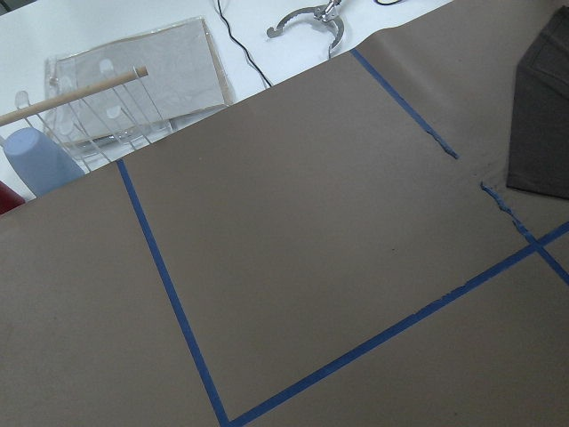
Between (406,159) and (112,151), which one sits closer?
(406,159)

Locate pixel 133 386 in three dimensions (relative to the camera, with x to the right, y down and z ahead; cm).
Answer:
(-16.8, 18.9, 45.9)

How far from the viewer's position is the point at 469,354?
435 mm

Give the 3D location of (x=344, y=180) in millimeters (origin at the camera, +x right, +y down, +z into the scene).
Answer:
(80, -48, 554)

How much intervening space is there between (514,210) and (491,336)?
162mm

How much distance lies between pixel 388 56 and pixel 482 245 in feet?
1.100

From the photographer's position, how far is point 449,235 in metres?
0.500

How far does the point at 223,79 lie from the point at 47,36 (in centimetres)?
46.2

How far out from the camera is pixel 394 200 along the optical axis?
53.1cm

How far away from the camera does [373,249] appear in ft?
1.651

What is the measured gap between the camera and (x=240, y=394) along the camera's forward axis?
44.3 cm

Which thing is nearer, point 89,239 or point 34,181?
point 89,239

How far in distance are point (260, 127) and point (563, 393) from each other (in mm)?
484

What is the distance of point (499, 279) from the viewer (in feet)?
1.538

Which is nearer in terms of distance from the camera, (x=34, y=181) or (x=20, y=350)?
(x=20, y=350)

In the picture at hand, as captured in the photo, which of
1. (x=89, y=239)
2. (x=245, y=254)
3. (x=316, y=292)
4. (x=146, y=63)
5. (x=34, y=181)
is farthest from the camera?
(x=146, y=63)

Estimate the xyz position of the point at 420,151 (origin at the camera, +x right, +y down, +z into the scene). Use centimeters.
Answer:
(18.3, -8.7, 56.1)

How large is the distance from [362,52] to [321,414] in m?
0.528

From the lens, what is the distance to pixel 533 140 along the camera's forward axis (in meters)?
0.549

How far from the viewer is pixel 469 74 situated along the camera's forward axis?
61.6 cm

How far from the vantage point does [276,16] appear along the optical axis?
0.886 metres

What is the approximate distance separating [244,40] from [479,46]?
1.494 feet

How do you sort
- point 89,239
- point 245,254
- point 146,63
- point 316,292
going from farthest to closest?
1. point 146,63
2. point 89,239
3. point 245,254
4. point 316,292
